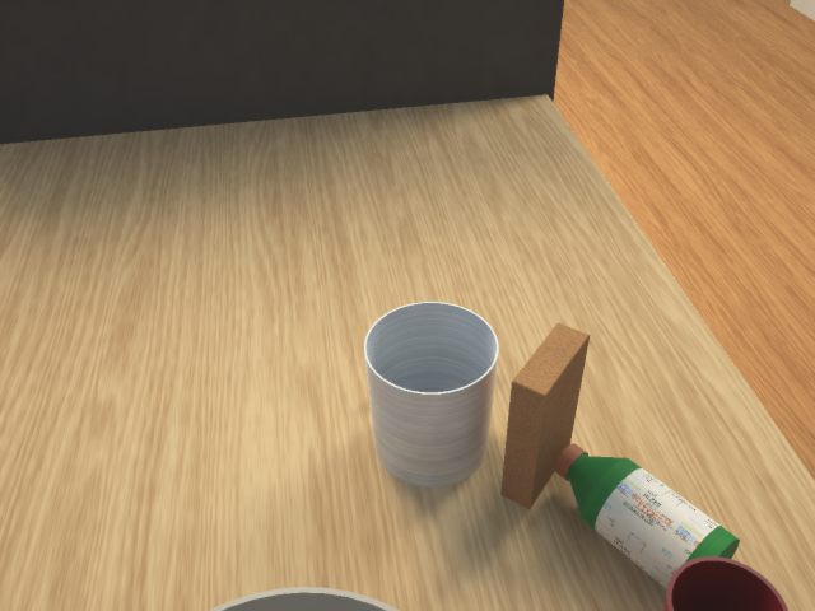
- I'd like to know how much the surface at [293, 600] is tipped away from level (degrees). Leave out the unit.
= 88
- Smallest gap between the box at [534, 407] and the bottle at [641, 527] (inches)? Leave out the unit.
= 0.2
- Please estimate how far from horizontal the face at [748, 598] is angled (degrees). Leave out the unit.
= 84
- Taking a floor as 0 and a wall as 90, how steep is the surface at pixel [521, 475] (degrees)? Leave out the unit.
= 90
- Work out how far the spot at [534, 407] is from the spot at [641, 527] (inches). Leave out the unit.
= 4.8
